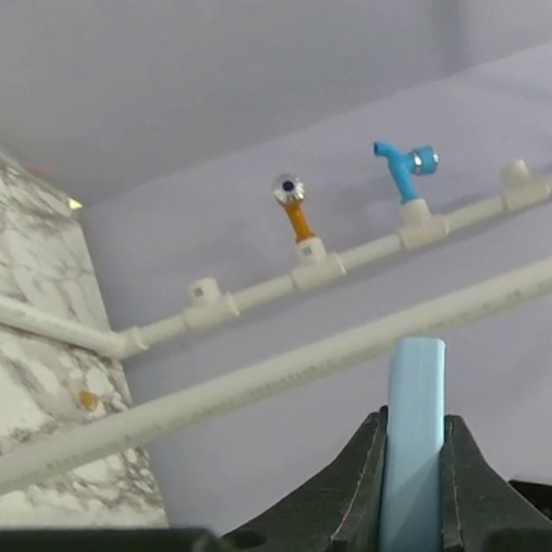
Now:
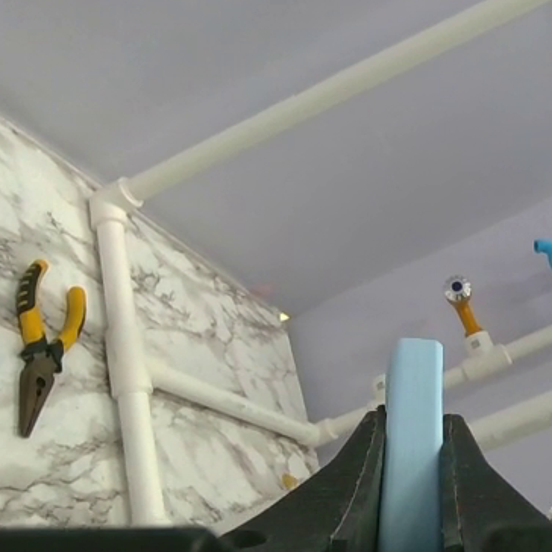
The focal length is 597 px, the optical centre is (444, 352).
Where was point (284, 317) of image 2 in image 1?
[75, 205]
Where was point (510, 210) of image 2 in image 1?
[348, 104]
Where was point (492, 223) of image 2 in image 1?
[327, 117]
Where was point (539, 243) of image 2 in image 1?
[378, 146]
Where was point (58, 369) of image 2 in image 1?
out of view
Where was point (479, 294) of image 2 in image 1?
[313, 197]
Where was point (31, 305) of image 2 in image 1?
out of view
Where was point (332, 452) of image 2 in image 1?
[141, 364]
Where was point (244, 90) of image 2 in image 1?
out of view
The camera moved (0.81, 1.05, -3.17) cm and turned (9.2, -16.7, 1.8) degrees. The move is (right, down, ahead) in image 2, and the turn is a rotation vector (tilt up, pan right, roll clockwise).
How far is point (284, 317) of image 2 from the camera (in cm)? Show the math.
In image 1: (75, 205)
Lens distortion: too large to triangulate
Estimated depth ≈ 100.7 cm
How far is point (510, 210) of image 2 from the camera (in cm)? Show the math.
In image 1: (348, 104)
Lens distortion: small
Corrected for the turn = (348, 104) rotated by (-9.2, 16.7, -1.8) degrees = (518, 212)
Parallax in x = 518 - 510 = 8 px, too small to triangulate
Estimated depth ≈ 95.7 cm
